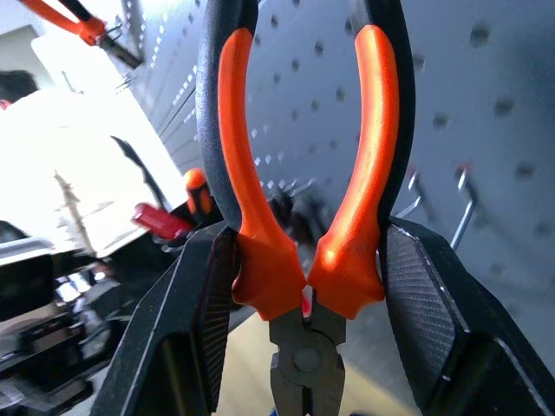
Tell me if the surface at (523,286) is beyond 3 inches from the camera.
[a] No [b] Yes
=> [b]
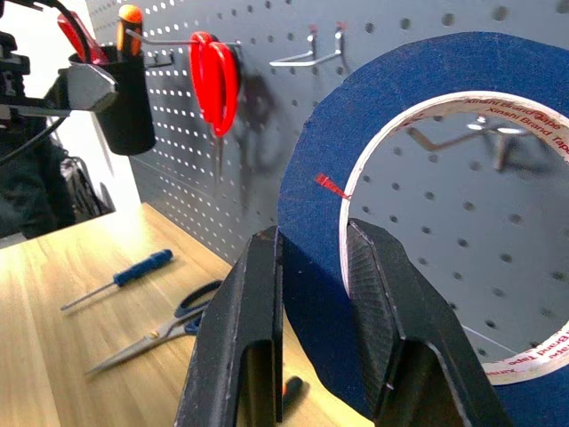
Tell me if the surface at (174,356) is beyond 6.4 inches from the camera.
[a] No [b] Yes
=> [b]
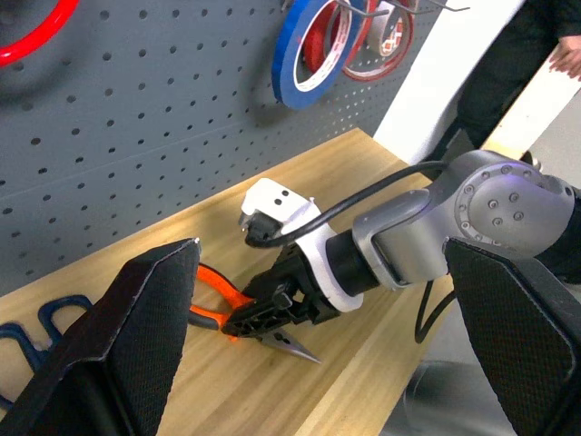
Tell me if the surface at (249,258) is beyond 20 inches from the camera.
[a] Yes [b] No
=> [b]
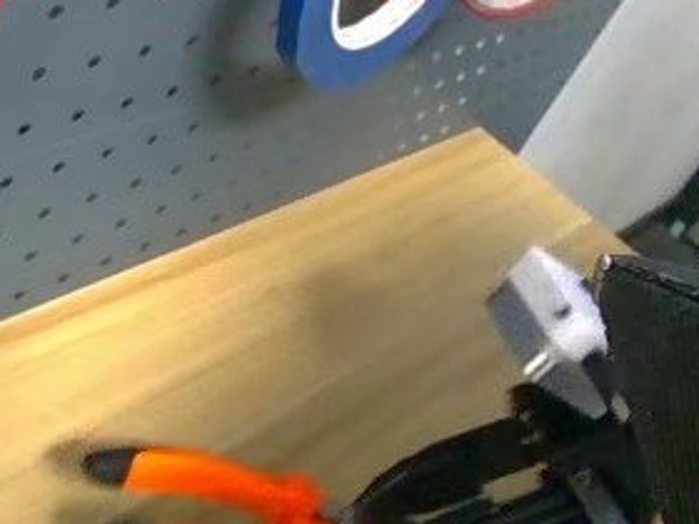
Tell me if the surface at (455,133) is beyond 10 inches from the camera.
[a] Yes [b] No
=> [a]
